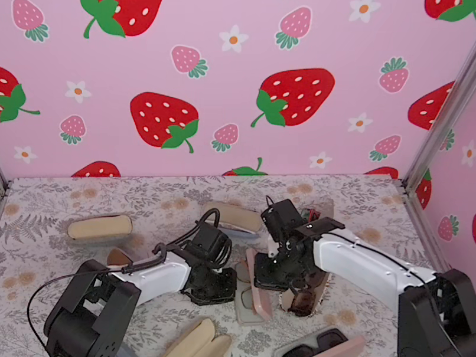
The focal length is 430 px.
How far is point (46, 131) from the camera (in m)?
1.14
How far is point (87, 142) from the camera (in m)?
1.18
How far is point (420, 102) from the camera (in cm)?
108.4
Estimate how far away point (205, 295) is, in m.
0.89
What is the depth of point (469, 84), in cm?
99.9
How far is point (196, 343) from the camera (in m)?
0.91
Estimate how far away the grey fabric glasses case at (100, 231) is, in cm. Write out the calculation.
Real span ~ 16.6 cm
Endpoints: (68, 231), (132, 231)
Span in pixels = 132 - 68 = 64 px
Distance from the camera = focal length * real span / span in pixels = 430 * 16.6 / 64 = 111.5 cm
